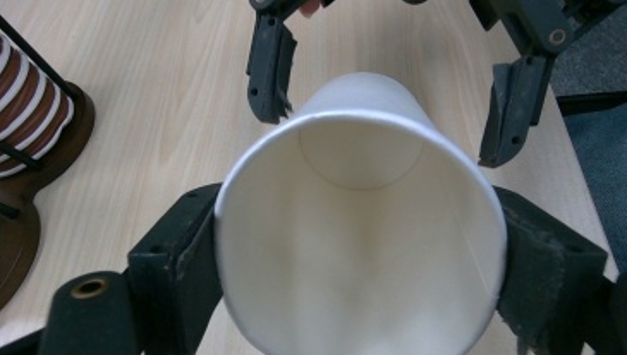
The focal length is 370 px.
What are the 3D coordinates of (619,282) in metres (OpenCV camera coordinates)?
(0.052, 0.018, 0.062)

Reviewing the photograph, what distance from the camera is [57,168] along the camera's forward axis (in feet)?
0.907

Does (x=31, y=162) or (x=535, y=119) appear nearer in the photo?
(x=535, y=119)

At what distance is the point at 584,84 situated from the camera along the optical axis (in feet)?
2.955

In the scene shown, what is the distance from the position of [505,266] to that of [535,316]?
1.2 centimetres

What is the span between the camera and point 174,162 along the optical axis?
26.1cm

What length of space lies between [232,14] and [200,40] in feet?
0.121

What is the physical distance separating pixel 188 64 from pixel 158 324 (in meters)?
0.278

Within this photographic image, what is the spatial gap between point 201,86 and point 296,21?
9.2cm

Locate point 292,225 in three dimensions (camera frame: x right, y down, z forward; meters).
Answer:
(-0.007, 0.016, 0.124)

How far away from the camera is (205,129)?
0.269m

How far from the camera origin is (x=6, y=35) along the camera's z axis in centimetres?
24.7

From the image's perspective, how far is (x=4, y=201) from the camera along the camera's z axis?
0.863 feet

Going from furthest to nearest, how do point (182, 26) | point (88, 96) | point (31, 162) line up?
point (182, 26) → point (88, 96) → point (31, 162)

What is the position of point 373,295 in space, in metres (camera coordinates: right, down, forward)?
(0.017, 0.033, 0.104)

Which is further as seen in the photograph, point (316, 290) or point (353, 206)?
point (353, 206)

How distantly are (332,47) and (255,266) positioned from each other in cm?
22.1

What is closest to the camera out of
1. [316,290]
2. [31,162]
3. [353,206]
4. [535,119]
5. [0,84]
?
[316,290]

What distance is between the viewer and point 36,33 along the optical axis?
0.390 metres

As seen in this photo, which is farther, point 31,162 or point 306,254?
point 31,162

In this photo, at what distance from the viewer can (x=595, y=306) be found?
6.5 centimetres

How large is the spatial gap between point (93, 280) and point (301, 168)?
9.2 cm

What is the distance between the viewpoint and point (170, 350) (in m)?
0.071
